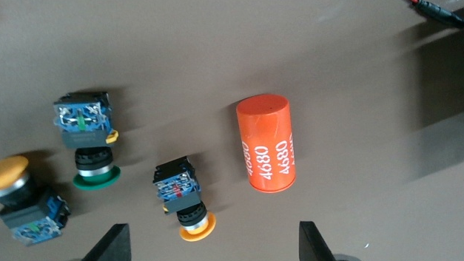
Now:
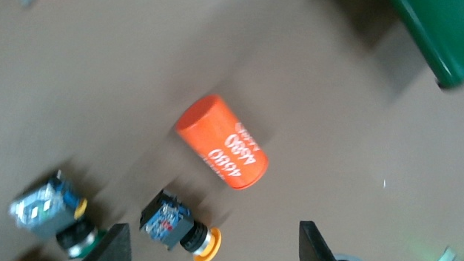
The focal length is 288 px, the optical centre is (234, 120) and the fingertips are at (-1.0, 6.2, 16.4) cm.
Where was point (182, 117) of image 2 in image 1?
[243, 102]
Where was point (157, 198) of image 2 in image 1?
[179, 162]
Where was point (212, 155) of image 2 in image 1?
[257, 150]
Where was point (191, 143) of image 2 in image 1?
[243, 130]
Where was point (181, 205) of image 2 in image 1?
[195, 178]
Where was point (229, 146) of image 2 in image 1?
[277, 149]
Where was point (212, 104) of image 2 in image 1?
[281, 106]
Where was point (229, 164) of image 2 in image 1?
[267, 165]
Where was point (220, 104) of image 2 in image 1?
[286, 110]
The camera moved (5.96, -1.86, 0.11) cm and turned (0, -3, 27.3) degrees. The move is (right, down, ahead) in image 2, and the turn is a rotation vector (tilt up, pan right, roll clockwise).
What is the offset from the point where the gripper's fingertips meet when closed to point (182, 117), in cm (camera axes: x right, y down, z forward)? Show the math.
Match in image 1: (243, 102)
Lens distortion: small
Without the rotation = (243, 102) rotated by (0, 3, -27.3) degrees = (248, 96)
Shift in x = 248 - 182 = 66 px
Pixels from centre = 248 - 234 = 14 px
Depth = (focal length * move right - pixels from centre * move ahead) / shift = (288 * 5.96 - 14 * 0.11) / 66 = (1716.48 - 1.54) / 66 = 1714.94 / 66 = 26.0 cm
Right of the camera = (x - centre x) * depth / focal length = (182 - 234) * 26.0 / 288 = -4.7 cm
Down from the camera = (y - centre y) * depth / focal length = (117 - 120) * 26.0 / 288 = -0.3 cm
From the fingertips = (right, down, depth) - fingertips = (-4.7, -0.3, 26.0) - (-1.0, 6.2, 16.4) = (-3.7, -6.5, 9.6) cm
If I closed now, would that point be between the fingertips? no
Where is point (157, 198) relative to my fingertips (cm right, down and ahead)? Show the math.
Match in image 1: (179, 162)
Lens distortion: small
Without the rotation = (179, 162) rotated by (0, 3, -27.3) degrees = (219, 179)
Shift in x = 219 - 157 = 62 px
Pixels from centre = 219 - 234 = -15 px
Depth = (focal length * move right - pixels from centre * move ahead) / shift = (288 * 5.96 - (-15) * 0.11) / 62 = (1716.48 - (-1.65)) / 62 = 1718.13 / 62 = 27.7 cm
Right of the camera = (x - centre x) * depth / focal length = (157 - 234) * 27.7 / 288 = -7.4 cm
Down from the camera = (y - centre y) * depth / focal length = (198 - 120) * 27.7 / 288 = 7.5 cm
From the fingertips = (right, down, depth) - fingertips = (-7.4, 7.5, 27.7) - (-1.0, 6.2, 16.4) = (-6.4, 1.3, 11.3) cm
If I closed now, would that point be between the fingertips? no
